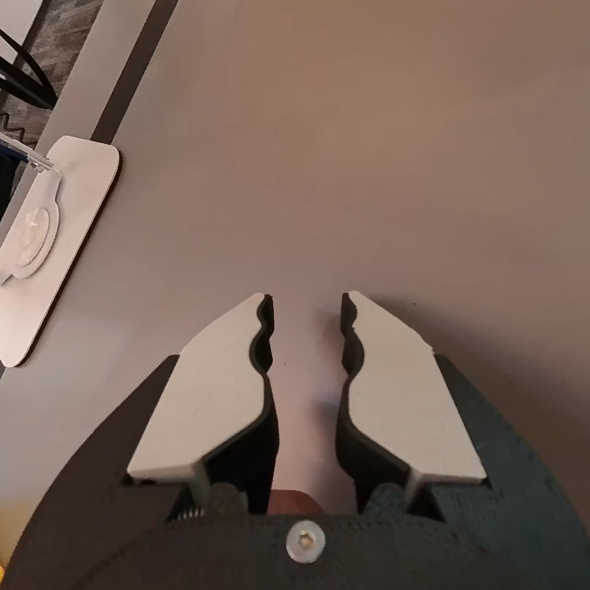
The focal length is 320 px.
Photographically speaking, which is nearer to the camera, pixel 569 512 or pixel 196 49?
pixel 569 512

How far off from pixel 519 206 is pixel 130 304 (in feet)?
0.796

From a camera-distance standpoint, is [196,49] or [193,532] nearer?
[193,532]

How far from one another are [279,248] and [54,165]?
30.4 cm

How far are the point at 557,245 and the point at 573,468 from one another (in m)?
0.078

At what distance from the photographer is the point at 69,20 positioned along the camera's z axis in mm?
3119

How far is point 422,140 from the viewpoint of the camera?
0.520 ft

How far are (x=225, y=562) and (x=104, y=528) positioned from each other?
24mm

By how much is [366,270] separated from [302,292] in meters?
0.035

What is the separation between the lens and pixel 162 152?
0.904ft

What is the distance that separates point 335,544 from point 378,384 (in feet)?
0.133

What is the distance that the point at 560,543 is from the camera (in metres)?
0.047

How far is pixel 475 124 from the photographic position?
148 millimetres

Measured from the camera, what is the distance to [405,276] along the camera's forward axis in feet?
0.465

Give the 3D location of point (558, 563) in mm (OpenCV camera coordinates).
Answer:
(42, 43, 44)

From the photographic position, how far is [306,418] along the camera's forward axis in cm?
14.4

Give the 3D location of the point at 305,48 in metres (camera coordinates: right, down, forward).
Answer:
(0.008, -0.160, 0.223)

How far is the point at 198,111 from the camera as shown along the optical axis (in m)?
0.266

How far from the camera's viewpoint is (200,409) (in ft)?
0.243

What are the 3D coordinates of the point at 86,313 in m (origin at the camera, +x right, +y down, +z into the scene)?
(-0.170, 0.017, 0.264)
